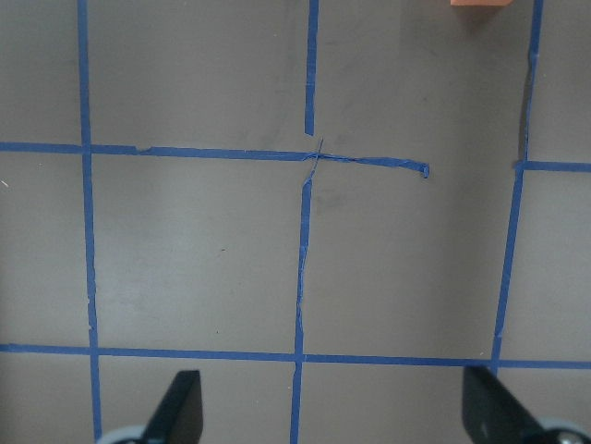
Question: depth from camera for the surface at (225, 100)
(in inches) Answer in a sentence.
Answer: In this image, the depth of the surface at (225, 100) is roughly 18.2 inches.

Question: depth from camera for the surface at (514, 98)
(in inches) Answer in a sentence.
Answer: In this image, the depth of the surface at (514, 98) is roughly 18.3 inches.

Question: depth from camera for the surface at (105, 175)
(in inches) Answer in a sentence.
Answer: In this image, the depth of the surface at (105, 175) is roughly 18.8 inches.

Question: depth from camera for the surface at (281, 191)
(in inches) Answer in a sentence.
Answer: In this image, the depth of the surface at (281, 191) is roughly 18.9 inches.

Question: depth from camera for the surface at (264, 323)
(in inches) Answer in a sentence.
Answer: In this image, the depth of the surface at (264, 323) is roughly 20.0 inches.

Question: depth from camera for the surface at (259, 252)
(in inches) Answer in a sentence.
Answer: In this image, the depth of the surface at (259, 252) is roughly 19.4 inches.

